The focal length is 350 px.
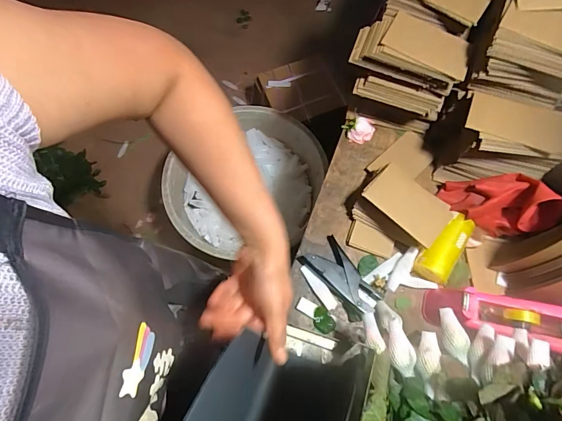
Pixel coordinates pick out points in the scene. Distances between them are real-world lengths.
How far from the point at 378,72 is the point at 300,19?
151.0 centimetres

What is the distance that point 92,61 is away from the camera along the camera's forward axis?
0.253 meters

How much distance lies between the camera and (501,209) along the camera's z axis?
2.053ft

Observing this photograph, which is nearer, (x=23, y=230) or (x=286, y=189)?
(x=23, y=230)

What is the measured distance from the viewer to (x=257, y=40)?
1.949m

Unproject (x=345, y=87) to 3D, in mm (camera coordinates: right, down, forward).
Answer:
(233, -443, 1283)

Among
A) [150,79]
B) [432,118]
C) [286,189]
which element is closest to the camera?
[150,79]

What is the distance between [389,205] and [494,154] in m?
0.191

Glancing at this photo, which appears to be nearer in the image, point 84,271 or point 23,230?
point 23,230

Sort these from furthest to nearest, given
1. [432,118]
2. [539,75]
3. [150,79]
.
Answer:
[432,118], [539,75], [150,79]

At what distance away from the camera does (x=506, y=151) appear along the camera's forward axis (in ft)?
1.881

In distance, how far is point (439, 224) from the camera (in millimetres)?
612

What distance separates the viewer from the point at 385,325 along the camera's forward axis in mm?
560

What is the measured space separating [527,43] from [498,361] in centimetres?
42.3

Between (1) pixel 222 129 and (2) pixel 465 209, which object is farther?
(2) pixel 465 209

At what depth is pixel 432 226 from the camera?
60.6 cm

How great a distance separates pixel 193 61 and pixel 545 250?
55.7 cm

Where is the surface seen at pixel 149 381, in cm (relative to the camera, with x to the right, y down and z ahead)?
(-9.8, 12.8, 26.3)

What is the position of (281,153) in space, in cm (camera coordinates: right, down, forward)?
(0.0, -21.7, 134.2)

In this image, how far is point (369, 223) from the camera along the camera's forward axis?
648mm

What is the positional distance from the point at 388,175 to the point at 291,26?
1.608 m

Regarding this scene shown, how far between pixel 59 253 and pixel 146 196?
1.476 m

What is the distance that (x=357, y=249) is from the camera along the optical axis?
2.155 ft
